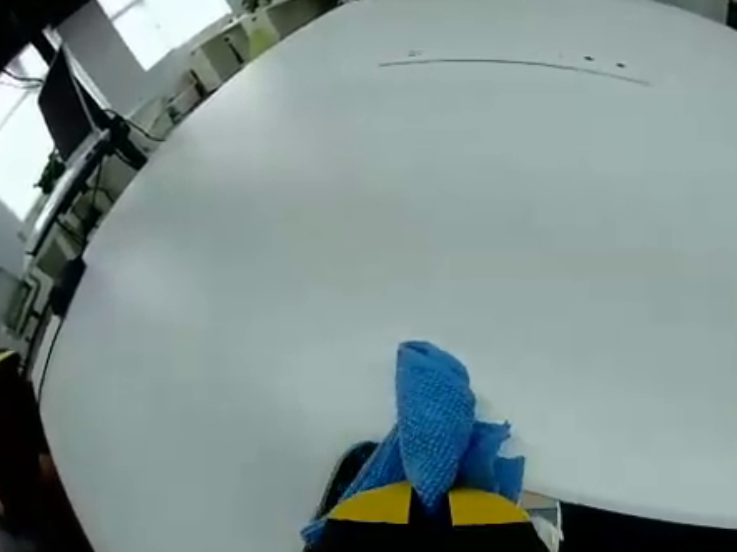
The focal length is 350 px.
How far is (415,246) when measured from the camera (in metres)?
0.191

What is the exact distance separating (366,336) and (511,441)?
0.084 meters

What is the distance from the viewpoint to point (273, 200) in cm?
26.9

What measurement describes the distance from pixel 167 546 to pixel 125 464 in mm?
76

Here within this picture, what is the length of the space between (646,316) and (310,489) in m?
0.176

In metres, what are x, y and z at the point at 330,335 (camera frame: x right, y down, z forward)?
(-0.020, 0.030, 0.178)

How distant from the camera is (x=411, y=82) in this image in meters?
0.317

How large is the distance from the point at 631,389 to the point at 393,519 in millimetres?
112

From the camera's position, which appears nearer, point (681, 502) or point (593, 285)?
point (681, 502)

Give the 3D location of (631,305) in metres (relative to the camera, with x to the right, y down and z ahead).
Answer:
(0.121, 0.009, 0.129)

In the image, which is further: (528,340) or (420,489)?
(528,340)

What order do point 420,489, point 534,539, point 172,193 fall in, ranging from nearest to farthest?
point 534,539 < point 420,489 < point 172,193

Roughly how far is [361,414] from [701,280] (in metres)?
0.187

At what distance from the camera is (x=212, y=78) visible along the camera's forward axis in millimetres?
3758

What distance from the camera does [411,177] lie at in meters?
0.226

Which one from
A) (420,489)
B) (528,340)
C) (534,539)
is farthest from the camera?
(528,340)

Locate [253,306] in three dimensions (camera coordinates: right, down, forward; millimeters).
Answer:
(-72, 17, 211)

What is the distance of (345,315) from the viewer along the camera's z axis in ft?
0.596

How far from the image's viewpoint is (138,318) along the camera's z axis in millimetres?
265

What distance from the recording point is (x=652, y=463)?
89 millimetres

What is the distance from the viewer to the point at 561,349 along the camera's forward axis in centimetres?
13.2

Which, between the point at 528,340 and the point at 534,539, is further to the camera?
the point at 528,340

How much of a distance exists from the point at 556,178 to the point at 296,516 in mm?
232
